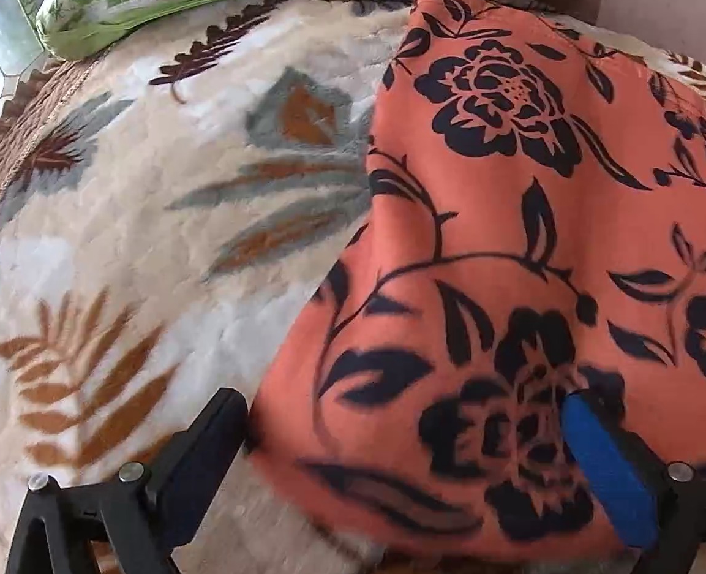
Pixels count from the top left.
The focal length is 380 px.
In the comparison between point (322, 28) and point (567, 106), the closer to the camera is point (567, 106).
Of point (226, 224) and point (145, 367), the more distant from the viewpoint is point (226, 224).
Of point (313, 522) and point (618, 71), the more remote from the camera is point (618, 71).
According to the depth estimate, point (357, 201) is 157mm from the camera.
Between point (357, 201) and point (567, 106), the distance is 104mm.
